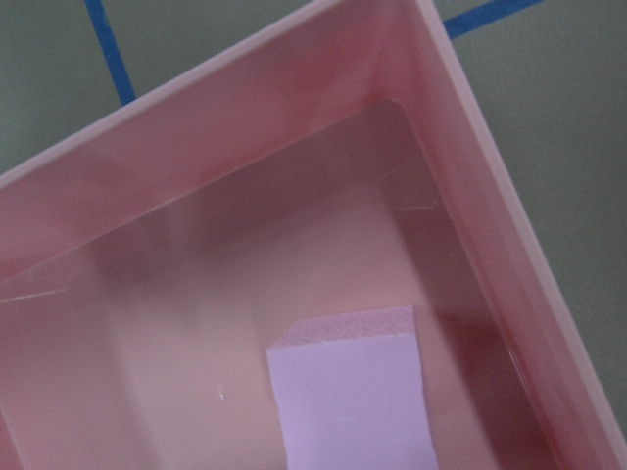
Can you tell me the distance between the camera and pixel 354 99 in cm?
22.8

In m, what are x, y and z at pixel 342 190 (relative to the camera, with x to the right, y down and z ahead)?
(0.015, -0.023, 0.242)

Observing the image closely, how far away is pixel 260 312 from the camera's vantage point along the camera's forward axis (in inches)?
10.02

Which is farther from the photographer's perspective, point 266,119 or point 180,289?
point 180,289

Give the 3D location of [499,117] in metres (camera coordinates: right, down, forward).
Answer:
(0.093, -0.059, 0.228)

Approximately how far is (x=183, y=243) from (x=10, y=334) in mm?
137

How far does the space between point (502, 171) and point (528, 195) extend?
3.91 inches

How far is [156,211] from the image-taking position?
266mm

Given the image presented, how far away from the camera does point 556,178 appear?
224 millimetres

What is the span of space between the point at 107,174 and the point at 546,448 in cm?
24.8

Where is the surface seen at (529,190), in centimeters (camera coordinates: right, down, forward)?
(10.8, -2.2, 22.7)

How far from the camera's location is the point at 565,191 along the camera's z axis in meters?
0.223

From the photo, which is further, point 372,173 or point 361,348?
point 372,173

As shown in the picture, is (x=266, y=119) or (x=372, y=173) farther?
(x=372, y=173)

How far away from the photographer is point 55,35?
275mm

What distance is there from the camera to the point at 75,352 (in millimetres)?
280

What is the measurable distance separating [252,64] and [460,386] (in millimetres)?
187

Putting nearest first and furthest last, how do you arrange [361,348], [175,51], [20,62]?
[361,348]
[175,51]
[20,62]

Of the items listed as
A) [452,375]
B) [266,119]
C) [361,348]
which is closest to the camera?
[361,348]

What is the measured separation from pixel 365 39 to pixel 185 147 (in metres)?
0.089

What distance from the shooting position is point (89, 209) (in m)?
0.224

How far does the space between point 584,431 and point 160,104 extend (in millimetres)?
189

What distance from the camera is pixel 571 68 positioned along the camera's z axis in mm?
220
